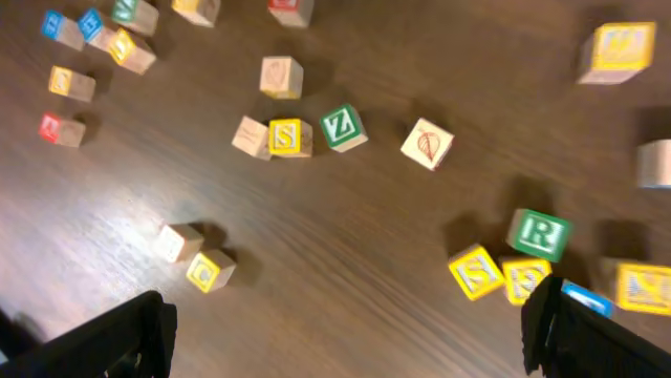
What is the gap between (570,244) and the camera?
0.27 meters

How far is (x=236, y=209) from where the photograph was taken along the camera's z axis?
0.36m

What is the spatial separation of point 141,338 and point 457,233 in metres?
0.26

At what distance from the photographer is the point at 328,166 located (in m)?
0.33

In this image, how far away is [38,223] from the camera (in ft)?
1.50

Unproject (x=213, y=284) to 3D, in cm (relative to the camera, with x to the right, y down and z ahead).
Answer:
(-11.7, 9.4, 33.3)

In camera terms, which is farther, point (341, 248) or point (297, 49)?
point (297, 49)

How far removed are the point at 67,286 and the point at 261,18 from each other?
413 millimetres

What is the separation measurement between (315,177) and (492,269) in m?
0.17

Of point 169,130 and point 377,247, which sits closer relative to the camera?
point 377,247

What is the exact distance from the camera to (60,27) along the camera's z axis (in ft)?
1.34

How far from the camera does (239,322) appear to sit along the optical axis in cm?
35.5

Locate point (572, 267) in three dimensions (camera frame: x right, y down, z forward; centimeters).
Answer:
(19.0, 6.2, 26.6)

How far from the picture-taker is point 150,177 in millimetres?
399

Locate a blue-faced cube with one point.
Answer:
(587,299)

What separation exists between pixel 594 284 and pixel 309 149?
10.30 inches

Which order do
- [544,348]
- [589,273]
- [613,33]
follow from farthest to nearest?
[589,273], [613,33], [544,348]

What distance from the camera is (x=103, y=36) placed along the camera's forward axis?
39.7 centimetres
